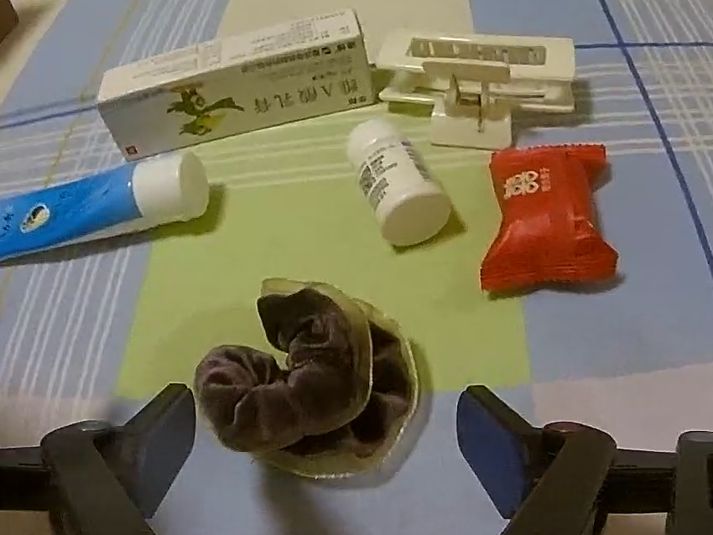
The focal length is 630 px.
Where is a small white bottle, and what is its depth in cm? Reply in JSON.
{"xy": [400, 192], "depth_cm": 21.0}
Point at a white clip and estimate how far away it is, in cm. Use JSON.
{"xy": [476, 79], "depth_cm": 23.6}
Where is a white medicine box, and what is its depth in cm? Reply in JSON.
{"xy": [236, 91], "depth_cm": 26.7}
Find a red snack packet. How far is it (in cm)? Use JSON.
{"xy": [551, 217], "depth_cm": 19.6}
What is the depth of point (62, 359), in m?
0.226
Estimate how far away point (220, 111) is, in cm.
27.4
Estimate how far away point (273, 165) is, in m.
0.267
